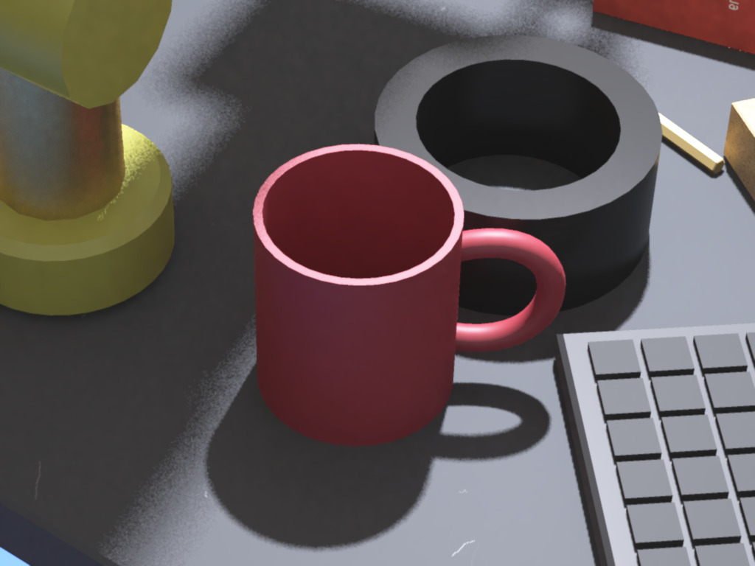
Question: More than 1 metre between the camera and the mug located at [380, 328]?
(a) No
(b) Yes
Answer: (a) No

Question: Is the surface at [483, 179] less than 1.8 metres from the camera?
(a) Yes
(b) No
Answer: (a) Yes

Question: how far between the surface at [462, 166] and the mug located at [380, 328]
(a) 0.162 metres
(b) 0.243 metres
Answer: (a) 0.162 metres

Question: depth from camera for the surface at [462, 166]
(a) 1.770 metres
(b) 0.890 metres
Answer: (b) 0.890 metres

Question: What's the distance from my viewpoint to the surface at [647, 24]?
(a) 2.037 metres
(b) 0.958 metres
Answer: (b) 0.958 metres

